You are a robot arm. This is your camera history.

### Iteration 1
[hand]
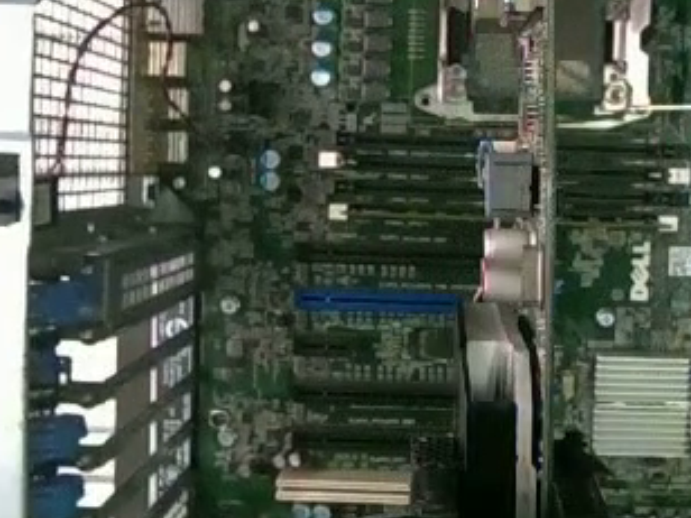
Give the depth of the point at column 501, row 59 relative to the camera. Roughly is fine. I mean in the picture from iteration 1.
About 369 millimetres

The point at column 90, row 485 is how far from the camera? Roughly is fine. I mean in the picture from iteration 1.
About 301 millimetres


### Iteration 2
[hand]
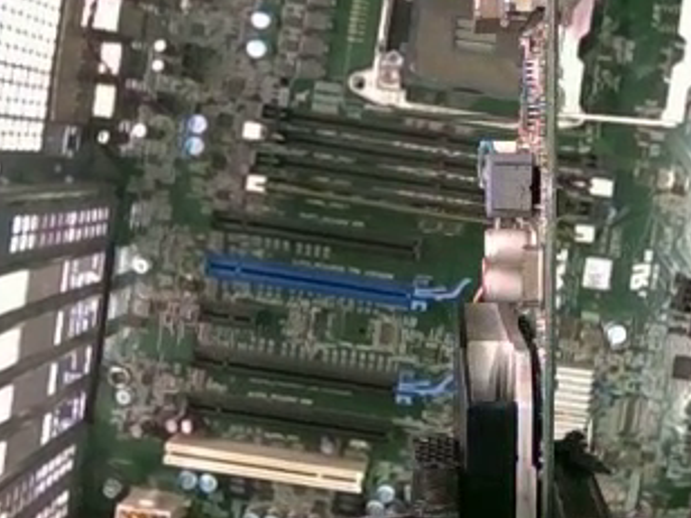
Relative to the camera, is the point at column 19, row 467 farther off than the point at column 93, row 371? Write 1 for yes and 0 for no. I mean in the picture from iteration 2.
0

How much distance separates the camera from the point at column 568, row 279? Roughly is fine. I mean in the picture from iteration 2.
About 378 millimetres

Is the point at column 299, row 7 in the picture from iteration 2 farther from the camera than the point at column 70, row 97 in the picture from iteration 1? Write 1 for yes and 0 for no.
1

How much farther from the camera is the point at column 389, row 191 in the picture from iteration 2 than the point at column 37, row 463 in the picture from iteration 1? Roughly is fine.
102 millimetres

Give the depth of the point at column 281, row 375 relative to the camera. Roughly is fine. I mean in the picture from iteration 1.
About 398 millimetres

